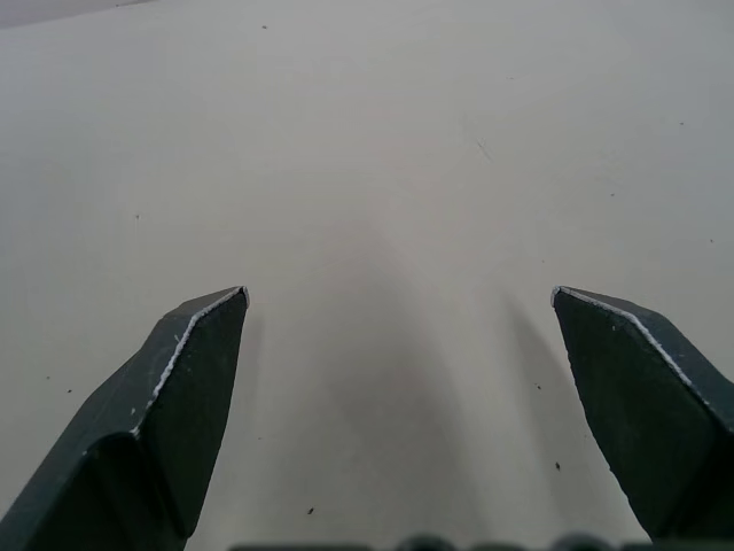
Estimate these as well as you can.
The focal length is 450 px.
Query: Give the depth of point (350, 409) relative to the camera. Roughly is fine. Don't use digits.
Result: one hundred twenty millimetres
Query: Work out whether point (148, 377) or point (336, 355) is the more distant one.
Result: point (336, 355)
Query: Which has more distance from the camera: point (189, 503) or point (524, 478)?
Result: point (524, 478)
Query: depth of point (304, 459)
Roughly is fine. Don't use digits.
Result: one hundred twelve millimetres
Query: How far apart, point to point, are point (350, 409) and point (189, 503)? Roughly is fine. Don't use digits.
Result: fifty-six millimetres
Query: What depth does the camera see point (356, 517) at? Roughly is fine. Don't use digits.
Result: one hundred four millimetres
